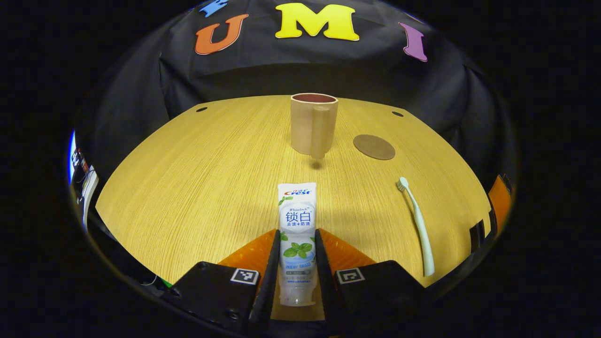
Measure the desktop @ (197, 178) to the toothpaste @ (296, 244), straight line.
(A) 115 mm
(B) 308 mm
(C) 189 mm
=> (C) 189 mm
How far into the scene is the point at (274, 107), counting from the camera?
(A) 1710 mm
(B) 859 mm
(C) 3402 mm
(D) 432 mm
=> (D) 432 mm
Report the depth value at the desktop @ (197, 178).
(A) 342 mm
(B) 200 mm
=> (B) 200 mm
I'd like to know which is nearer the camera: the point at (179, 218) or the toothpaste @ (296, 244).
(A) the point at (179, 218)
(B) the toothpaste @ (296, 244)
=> (B) the toothpaste @ (296, 244)
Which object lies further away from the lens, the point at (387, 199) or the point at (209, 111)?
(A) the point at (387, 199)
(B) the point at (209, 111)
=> (B) the point at (209, 111)
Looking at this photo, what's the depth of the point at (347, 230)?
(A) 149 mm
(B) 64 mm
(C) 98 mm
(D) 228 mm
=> (A) 149 mm
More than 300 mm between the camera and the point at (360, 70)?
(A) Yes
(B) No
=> (A) Yes
